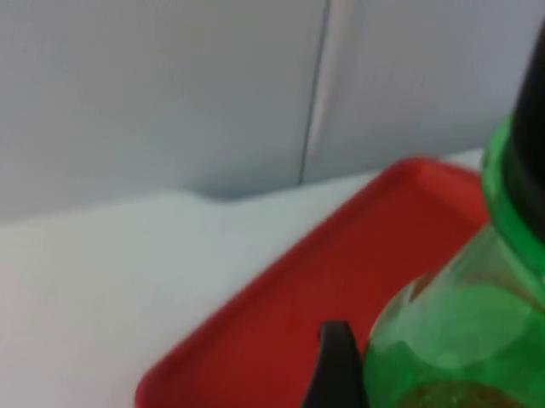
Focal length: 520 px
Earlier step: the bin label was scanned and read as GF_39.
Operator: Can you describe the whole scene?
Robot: A flat red item with rounded corners, like a tray, lies on a white surface in front of a pale grey backdrop. A shiny green rounded object and some dark parts, probably of the gripper, appear blurred at the right and bottom of the view.
Operator: Find the depth of point (248, 36). Measure in metres. Format: JSON
Robot: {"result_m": 0.393}
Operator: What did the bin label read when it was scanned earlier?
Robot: GF_39
Operator: Checking: how far is the tray near (341, 273) from my camera right now? Measure in metres. Format: JSON
Robot: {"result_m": 0.464}
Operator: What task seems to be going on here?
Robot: The gripper seems to be moving a green object over or onto a red tray-like item, though the exact goal isn't clear.
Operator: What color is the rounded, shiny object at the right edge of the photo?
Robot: Green
